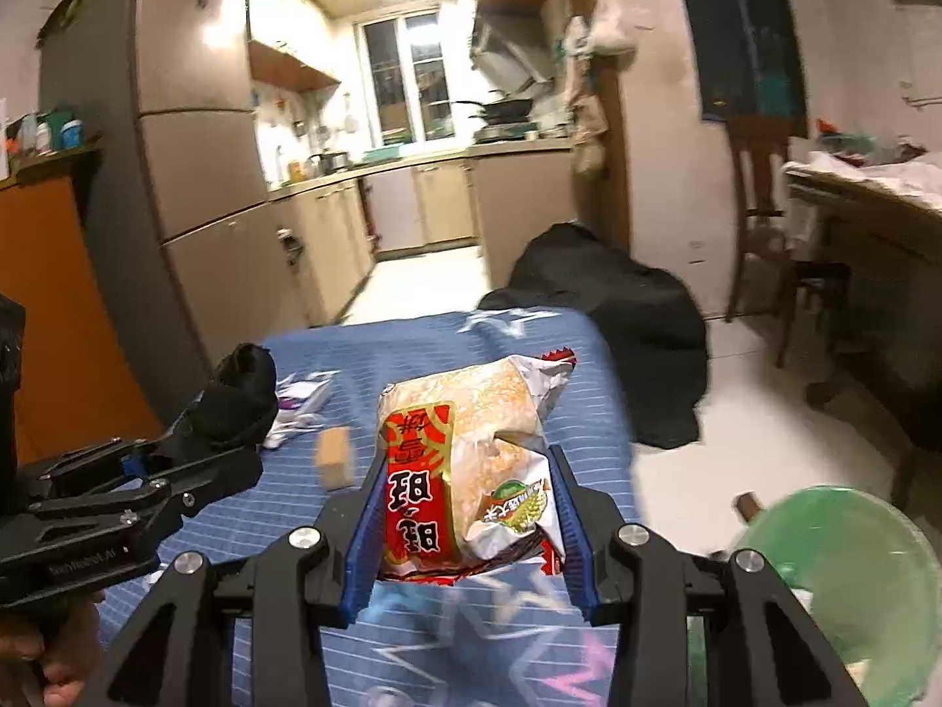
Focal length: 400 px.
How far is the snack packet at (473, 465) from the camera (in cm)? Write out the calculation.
Real size ≈ 4.3 cm
Opposite edges: (388, 467), (548, 465)
Apparent size = √((548 − 388)² + (467 − 465)²) = 160 px
Distance = focal length × real size / apparent size = 400 × 4.3 / 160 = 10.8 cm
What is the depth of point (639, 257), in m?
1.448
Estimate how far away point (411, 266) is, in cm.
291.6
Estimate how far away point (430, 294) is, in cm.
232.4
